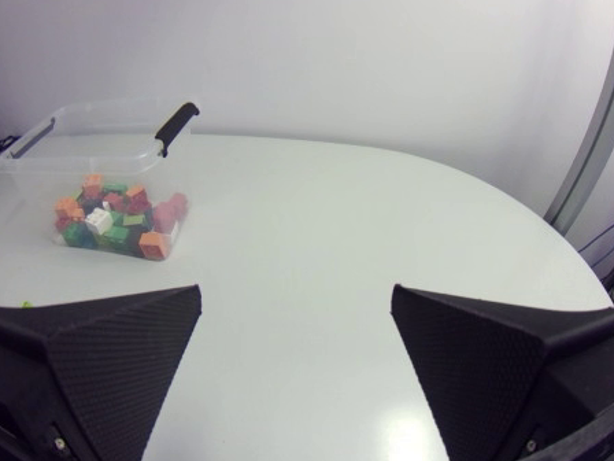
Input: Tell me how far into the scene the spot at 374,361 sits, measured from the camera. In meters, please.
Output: Approximately 0.33m.
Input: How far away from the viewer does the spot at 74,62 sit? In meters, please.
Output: The depth is 0.55m.
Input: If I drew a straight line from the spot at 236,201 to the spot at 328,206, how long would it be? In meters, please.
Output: ~0.15m
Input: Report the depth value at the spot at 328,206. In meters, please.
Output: It's 0.52m away.
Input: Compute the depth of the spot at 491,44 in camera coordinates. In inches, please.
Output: 20in, roughly.
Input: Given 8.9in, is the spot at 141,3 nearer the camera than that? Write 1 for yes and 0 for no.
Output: 0
